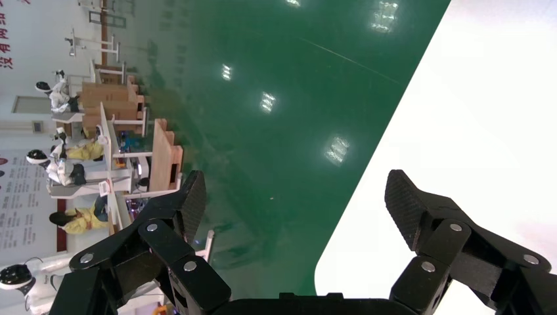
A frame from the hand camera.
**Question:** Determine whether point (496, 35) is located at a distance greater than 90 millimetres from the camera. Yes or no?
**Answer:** Yes

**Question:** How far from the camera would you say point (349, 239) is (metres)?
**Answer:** Approximately 0.354 metres

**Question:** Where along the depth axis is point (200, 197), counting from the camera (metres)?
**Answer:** Approximately 0.152 metres

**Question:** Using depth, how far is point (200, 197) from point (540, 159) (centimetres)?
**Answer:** Approximately 23.7 centimetres

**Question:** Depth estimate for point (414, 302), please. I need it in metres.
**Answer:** Approximately 0.071 metres

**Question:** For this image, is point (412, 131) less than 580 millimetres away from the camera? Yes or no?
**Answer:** Yes

